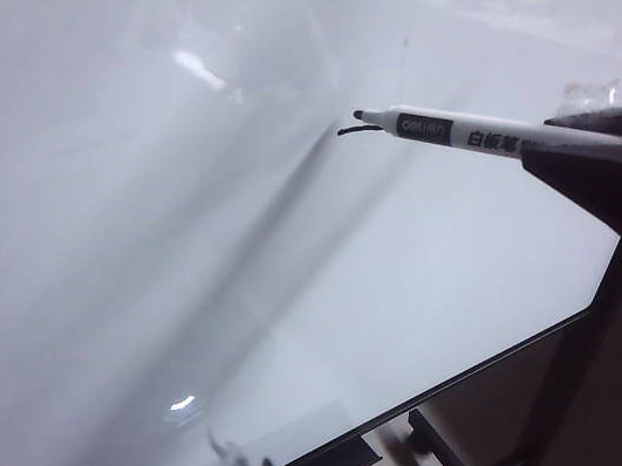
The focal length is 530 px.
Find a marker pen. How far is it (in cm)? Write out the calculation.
Pixel: (501, 137)
Endpoints: (486, 153), (491, 117)
Apparent span = sqrt((491 - 486)^2 + (153 - 117)^2) = 36 px
Physical span: about 1.5 cm
Distance from the camera = focal length * physical span / apparent span = 530 * 1.5 / 36 = 22.1 cm
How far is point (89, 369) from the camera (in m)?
0.300
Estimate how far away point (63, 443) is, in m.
0.324
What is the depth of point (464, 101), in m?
0.326
